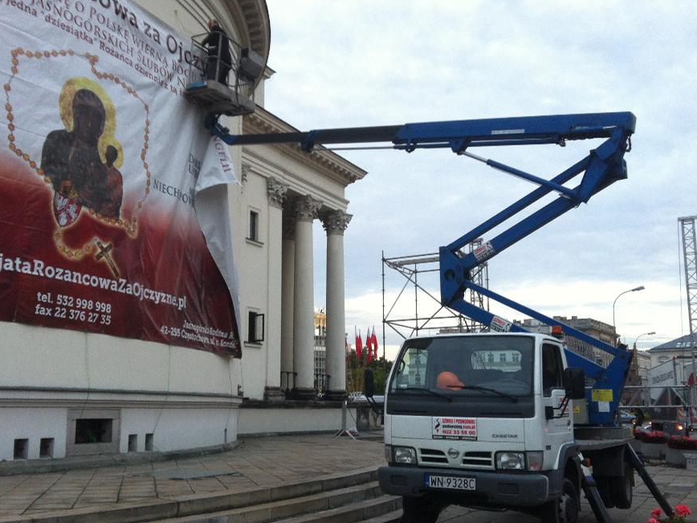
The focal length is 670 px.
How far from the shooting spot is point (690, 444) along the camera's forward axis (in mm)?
17461

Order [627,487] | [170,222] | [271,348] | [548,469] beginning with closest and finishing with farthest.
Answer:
1. [548,469]
2. [627,487]
3. [170,222]
4. [271,348]

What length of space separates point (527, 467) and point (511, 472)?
0.56ft

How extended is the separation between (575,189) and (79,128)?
792 cm

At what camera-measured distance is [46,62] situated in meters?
10.3

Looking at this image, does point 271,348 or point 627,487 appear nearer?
point 627,487

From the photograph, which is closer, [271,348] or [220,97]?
[220,97]

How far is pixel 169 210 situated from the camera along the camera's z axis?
12.6 meters

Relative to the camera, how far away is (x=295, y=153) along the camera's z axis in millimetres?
26355

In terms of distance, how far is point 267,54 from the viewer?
1855 cm

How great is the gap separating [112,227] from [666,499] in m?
10.6

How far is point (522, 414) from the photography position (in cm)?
684

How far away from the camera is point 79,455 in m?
10.2

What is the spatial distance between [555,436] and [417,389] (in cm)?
152

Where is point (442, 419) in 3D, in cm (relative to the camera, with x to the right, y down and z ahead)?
(100, 168, 714)

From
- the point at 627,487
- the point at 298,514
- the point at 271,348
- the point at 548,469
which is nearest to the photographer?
the point at 548,469

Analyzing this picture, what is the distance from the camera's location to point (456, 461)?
7.00 meters

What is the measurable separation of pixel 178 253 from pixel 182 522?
6.80 m

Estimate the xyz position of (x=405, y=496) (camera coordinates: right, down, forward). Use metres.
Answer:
(0.61, 2.52, 7.21)

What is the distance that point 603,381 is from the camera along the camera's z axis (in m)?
9.76

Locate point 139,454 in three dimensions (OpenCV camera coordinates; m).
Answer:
(-3.51, 3.24, 11.18)

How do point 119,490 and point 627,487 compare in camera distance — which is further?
point 627,487

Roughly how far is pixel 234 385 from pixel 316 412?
30.8 ft
